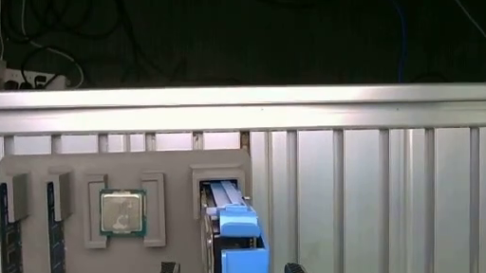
Poking the processor chip @ column 122, row 206 so it drifts toward the power strip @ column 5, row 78: right or left side, as the camera sees it?
Options: left | right
Answer: right
In a left-right mirrored copy of the photo, which side of the power strip is the processor chip @ column 122, row 206 on, left or right?
Options: right | left
Answer: left
Would the power strip need a longer hook than the processor chip @ column 122, row 206 to pull it in to the camera?
Options: no | yes
Answer: yes
Advising a photographer using on-camera flash on two matching objects: which risks being overexposed, the power strip or the processor chip @ column 122, row 206?
Options: the power strip | the processor chip
Answer: the processor chip
